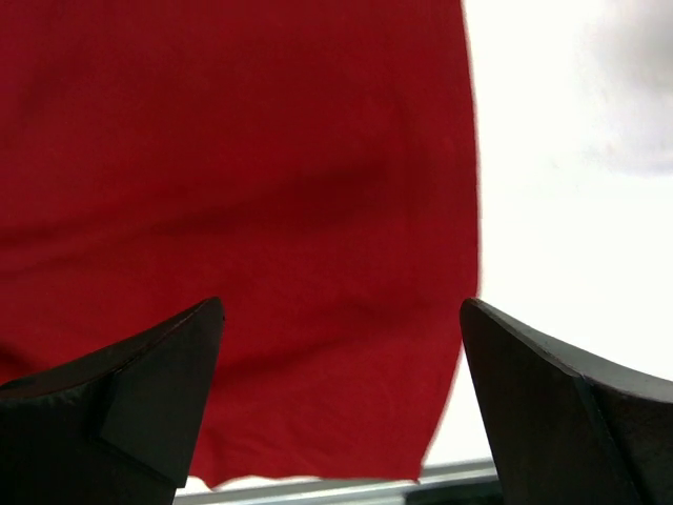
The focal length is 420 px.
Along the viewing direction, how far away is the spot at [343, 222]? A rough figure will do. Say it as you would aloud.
Twenty-one centimetres.

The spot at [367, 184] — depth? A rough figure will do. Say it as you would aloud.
Twenty centimetres.

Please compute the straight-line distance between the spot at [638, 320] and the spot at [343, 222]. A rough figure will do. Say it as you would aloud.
Twenty centimetres.

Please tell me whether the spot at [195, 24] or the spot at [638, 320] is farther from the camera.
The spot at [638, 320].

